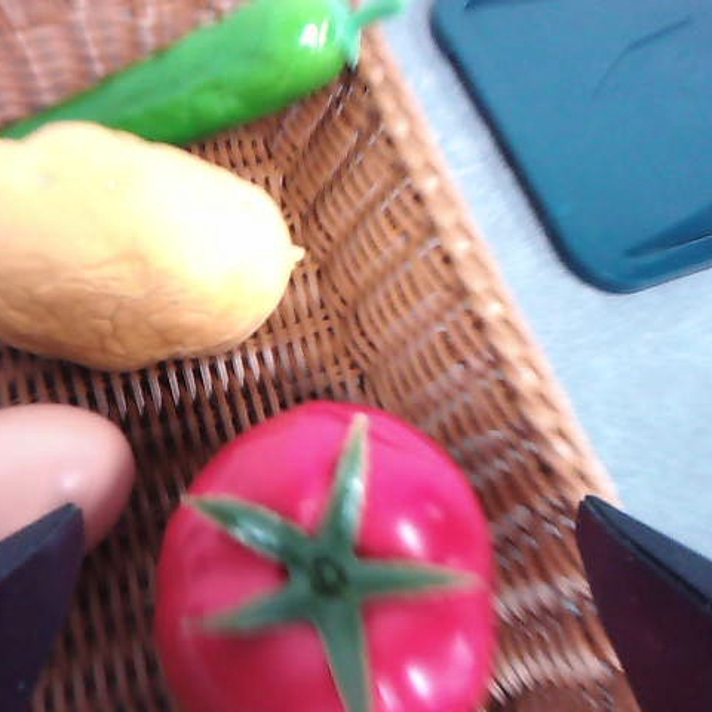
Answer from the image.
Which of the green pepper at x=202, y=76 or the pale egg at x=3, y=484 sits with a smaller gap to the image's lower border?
The pale egg.

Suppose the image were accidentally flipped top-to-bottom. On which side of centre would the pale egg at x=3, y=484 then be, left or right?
Left.

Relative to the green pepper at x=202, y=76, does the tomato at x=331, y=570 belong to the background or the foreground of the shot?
The foreground.

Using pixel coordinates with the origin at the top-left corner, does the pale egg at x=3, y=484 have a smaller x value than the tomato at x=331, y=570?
Yes.

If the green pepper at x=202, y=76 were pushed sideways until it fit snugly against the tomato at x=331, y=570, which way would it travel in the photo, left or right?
Right.

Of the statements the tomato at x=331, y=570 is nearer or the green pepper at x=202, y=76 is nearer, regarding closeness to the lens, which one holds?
The tomato is nearer.

